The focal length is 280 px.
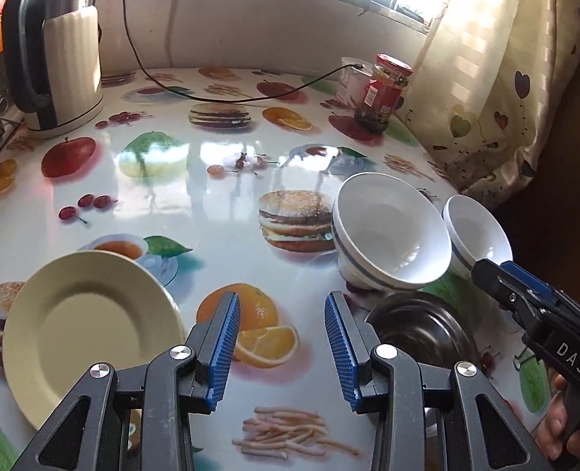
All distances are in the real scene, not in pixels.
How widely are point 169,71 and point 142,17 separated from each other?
0.140 meters

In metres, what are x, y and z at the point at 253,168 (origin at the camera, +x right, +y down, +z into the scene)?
(-0.042, -0.078, 0.314)

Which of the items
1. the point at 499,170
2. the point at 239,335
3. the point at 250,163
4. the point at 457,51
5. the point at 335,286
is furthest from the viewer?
the point at 499,170

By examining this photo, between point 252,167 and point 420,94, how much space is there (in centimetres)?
46.4

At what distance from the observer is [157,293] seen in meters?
0.169

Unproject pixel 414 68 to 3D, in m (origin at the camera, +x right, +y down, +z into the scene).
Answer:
(0.285, -0.374, 0.493)

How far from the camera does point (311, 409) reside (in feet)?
0.575

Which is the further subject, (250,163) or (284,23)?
(284,23)

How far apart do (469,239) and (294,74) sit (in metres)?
0.494

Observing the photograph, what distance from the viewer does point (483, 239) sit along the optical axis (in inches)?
11.25

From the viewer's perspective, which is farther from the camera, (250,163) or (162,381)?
(250,163)

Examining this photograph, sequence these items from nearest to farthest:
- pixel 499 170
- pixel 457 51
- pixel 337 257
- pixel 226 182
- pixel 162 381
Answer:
pixel 162 381, pixel 337 257, pixel 226 182, pixel 457 51, pixel 499 170

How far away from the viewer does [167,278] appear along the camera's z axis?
0.209m

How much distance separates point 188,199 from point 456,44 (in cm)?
60.2

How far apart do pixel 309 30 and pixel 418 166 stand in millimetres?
366

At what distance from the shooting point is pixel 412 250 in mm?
236

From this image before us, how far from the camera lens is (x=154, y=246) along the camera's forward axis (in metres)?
0.223

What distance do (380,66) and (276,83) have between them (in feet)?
0.701

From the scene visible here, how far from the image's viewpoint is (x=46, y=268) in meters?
0.148

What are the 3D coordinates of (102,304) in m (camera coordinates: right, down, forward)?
(-0.133, 0.050, 0.159)

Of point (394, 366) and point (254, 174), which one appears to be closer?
point (394, 366)

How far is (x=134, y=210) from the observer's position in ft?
0.783

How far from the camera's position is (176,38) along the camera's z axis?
414 mm
